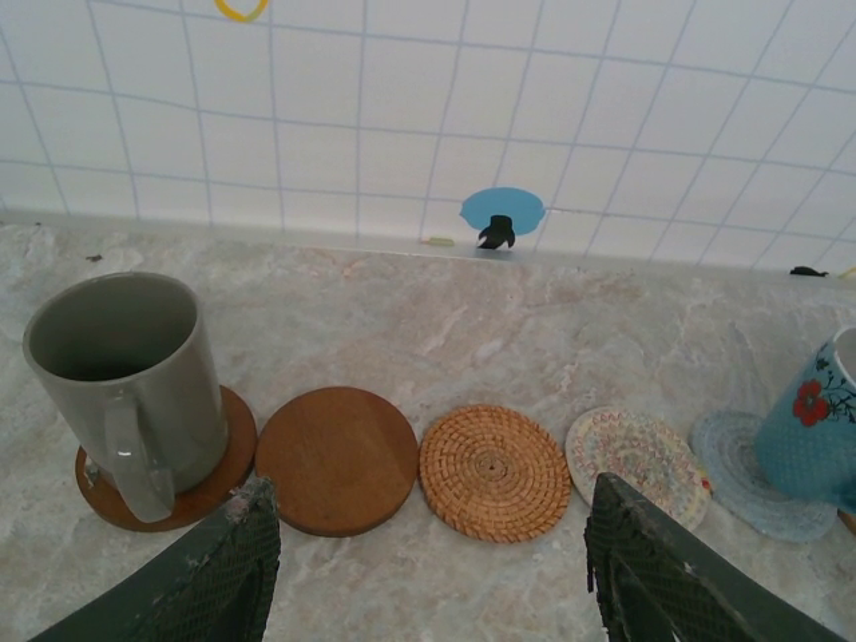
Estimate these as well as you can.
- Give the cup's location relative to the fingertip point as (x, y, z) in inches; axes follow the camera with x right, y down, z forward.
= (9.1, 0.9, 8.3)
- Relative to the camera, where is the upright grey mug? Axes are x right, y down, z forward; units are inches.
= (-7.1, 0.9, 12.4)
